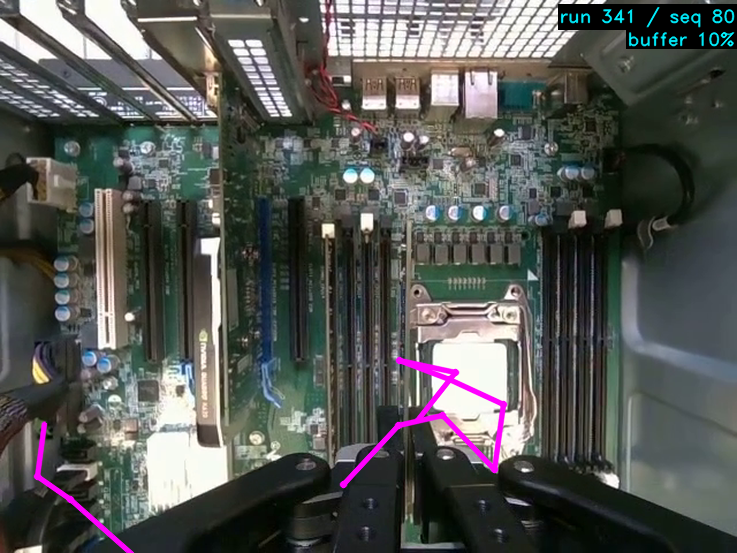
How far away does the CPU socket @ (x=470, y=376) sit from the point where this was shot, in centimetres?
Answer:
Roughly 25.5 centimetres.
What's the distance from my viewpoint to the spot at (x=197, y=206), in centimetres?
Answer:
Roughly 25.5 centimetres.
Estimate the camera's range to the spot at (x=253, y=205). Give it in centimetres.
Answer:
Roughly 23.2 centimetres.
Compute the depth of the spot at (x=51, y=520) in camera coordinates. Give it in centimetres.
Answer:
Roughly 22.6 centimetres.
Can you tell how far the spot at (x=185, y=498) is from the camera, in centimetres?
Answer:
Roughly 25.4 centimetres.
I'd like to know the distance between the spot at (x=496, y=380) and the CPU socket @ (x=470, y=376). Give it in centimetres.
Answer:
Roughly 1.5 centimetres.
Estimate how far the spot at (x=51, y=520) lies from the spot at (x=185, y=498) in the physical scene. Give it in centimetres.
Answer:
Roughly 6.3 centimetres.
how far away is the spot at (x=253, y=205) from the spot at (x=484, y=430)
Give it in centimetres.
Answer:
Roughly 17.8 centimetres.
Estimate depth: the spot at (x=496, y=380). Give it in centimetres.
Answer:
Roughly 25.6 centimetres.
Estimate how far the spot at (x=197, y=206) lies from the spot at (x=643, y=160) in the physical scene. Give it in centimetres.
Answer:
Roughly 24.5 centimetres.
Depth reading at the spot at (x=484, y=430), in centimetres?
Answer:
Roughly 25.9 centimetres.
